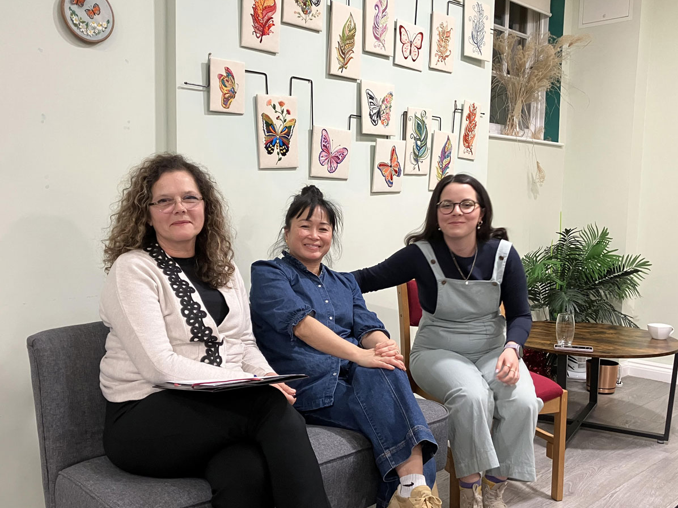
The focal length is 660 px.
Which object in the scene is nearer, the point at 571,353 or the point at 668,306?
the point at 571,353

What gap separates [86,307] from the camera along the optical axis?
214cm

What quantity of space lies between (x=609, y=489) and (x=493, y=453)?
83 centimetres

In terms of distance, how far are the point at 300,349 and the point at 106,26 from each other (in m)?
1.19

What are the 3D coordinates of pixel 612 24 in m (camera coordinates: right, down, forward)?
(1.85, -1.55, 4.52)

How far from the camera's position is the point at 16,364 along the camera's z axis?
1996 mm

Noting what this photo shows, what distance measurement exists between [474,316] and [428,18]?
1548mm

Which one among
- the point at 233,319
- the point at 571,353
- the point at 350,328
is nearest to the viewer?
the point at 233,319

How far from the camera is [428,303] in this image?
2.54m

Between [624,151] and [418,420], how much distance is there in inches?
132

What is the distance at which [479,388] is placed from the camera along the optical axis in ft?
7.31

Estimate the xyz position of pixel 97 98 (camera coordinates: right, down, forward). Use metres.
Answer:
(-0.77, -0.50, 2.10)

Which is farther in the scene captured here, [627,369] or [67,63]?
[627,369]

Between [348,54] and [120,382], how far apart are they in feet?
5.58

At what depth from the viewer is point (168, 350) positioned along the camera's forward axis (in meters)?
1.65

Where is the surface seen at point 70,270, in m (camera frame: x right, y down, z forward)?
(-0.86, 0.05, 2.09)

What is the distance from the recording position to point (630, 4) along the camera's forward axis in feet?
14.5

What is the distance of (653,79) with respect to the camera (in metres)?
4.50

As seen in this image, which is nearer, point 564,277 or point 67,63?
point 67,63

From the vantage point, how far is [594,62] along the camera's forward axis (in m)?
4.64

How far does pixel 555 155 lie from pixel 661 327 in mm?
1862

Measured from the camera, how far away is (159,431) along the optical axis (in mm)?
1578

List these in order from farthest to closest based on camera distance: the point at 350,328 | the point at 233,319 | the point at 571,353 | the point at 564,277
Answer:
the point at 564,277 > the point at 571,353 > the point at 350,328 > the point at 233,319
